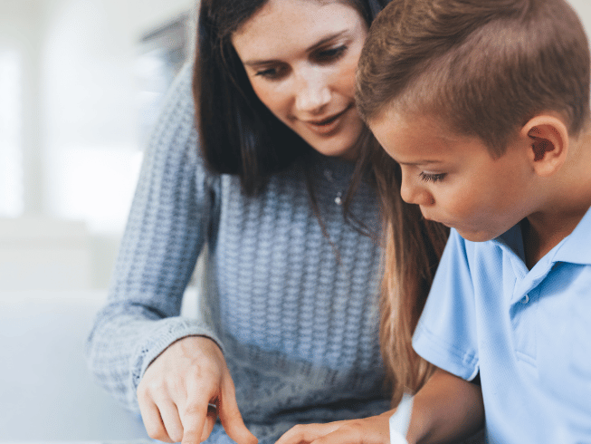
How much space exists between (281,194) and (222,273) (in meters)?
0.14

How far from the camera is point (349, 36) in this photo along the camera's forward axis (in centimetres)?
66

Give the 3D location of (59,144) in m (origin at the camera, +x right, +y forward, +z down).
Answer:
(-1.91, 5.12, -0.63)

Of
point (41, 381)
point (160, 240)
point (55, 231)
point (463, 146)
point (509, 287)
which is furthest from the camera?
point (55, 231)

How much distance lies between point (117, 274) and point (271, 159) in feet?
0.86

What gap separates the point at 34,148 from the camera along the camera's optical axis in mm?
5830

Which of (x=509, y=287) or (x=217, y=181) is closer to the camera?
(x=509, y=287)

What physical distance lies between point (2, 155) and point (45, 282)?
143 inches

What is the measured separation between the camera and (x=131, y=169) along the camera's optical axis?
11.5 ft

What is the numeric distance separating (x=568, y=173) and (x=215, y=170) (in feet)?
1.47

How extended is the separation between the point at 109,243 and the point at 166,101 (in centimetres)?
301

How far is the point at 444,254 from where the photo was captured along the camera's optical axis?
0.67 metres

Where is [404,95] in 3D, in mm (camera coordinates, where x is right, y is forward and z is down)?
(79, 472, -92)

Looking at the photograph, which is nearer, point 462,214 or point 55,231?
point 462,214

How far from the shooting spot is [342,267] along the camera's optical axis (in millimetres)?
834

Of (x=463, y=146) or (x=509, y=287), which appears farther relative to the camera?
(x=509, y=287)

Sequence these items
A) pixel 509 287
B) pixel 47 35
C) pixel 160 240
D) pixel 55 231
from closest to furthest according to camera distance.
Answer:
pixel 509 287 < pixel 160 240 < pixel 55 231 < pixel 47 35

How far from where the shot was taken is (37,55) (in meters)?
5.78

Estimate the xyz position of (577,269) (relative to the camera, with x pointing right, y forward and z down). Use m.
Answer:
(0.21, 0.49, 0.04)

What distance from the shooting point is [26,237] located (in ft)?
8.41

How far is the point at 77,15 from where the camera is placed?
4.33m

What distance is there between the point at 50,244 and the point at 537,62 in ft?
8.28

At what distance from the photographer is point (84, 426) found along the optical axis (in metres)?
1.02
